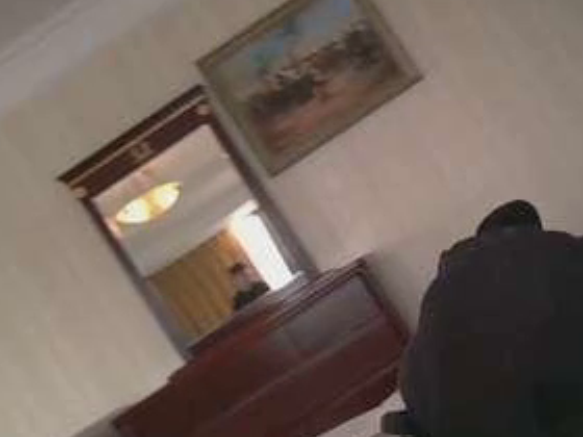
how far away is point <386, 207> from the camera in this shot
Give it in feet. Its depth is about 11.8 feet.
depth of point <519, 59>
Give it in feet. I'd estimate 11.5 feet.
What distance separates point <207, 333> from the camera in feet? I'd say 12.1 feet.
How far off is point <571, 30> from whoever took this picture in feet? It's 11.4 feet away.
